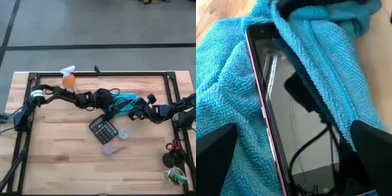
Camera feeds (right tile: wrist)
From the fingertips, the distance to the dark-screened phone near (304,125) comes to 0.7 cm.
